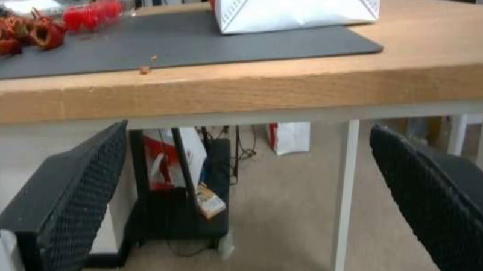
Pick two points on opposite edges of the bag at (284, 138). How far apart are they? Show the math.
Physical span ≈ 24.7 cm
Opposite edges: (269, 139), (310, 138)
Apparent span = √((310 − 269)² + (139 − 138)²) = 41 px
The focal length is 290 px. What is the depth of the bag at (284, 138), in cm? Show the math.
Depth = focal length × physical span / apparent span = 290 × 24.7 / 41 = 174.7 cm
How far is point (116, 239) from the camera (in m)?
1.127
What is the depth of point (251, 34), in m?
0.340
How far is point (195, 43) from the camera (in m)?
0.322
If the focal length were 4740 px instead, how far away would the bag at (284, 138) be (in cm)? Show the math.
Depth = focal length × physical span / apparent span = 4740 × 24.7 / 41 = 2855.6 cm
